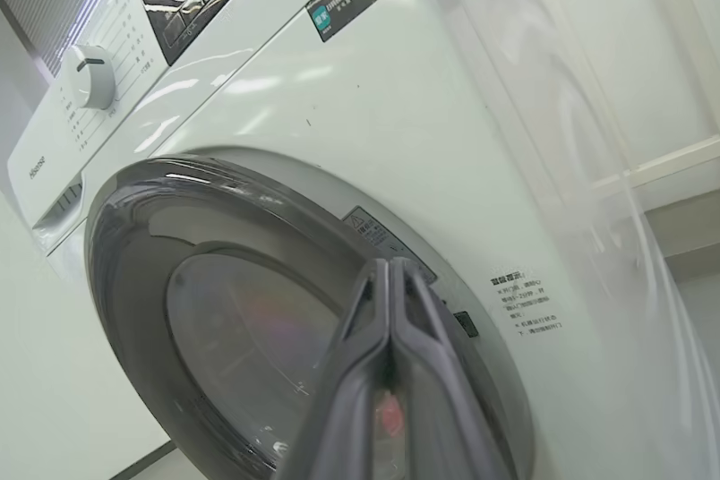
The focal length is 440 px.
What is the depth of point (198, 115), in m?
0.295
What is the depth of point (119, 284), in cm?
38.0
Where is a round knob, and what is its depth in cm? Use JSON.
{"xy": [90, 77], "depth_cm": 30.2}
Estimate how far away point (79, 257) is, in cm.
42.4
